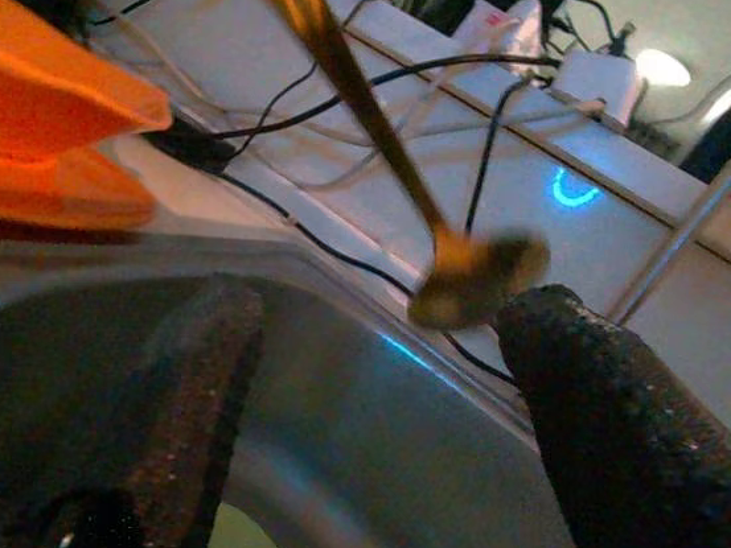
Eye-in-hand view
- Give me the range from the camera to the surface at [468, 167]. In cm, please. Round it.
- Approx. 51cm.
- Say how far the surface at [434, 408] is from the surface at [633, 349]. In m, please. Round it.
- Approx. 0.38m.
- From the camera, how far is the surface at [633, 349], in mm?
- Approx. 74mm.
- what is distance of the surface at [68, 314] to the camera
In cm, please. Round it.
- Approx. 23cm.
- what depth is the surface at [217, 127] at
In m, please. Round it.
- Approx. 0.59m.
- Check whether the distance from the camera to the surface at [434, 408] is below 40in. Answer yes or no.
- Yes.
